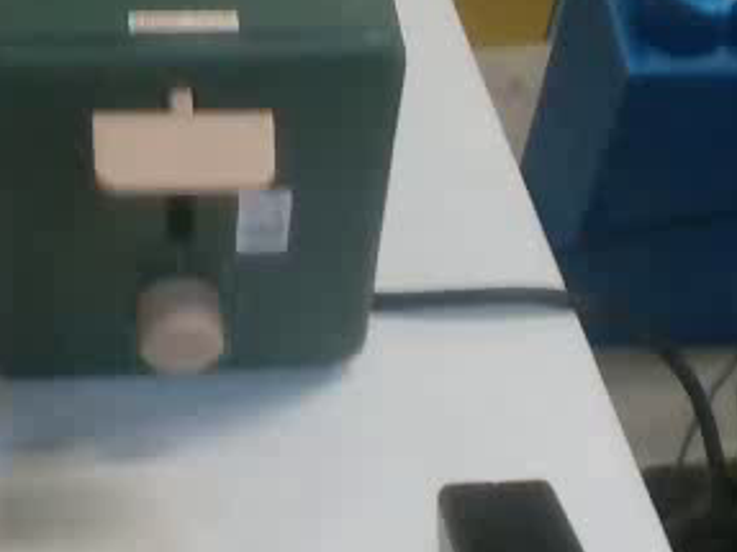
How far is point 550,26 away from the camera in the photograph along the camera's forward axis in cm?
148.9

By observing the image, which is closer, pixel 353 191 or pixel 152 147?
pixel 152 147

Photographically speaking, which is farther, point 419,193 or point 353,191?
point 419,193

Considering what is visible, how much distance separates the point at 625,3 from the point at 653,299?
259mm

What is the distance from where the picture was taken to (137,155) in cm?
41.9

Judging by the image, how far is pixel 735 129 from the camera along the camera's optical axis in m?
1.093

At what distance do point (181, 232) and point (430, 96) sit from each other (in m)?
0.206

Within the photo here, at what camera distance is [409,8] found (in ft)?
2.265

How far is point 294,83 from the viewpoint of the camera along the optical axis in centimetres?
43.7

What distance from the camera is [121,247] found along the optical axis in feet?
1.580

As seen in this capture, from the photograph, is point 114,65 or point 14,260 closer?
point 114,65

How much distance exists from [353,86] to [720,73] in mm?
658

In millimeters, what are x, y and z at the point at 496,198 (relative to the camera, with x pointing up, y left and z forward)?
(30, -50, 621)

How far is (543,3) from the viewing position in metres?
1.465

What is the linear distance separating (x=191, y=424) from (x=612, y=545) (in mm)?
148

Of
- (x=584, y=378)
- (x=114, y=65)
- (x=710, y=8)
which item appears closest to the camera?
(x=114, y=65)

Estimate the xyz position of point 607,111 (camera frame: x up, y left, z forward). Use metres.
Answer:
(0.113, -0.163, 1.095)

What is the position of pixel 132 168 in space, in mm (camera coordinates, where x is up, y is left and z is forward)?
(29, 64, 418)

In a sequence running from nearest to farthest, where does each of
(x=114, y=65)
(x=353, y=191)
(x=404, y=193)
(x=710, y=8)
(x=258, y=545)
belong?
(x=114, y=65) → (x=353, y=191) → (x=258, y=545) → (x=404, y=193) → (x=710, y=8)

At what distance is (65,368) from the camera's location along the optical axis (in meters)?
0.530

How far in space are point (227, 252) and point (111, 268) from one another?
3.7cm

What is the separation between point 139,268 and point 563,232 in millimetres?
740

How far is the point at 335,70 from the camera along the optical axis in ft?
1.427
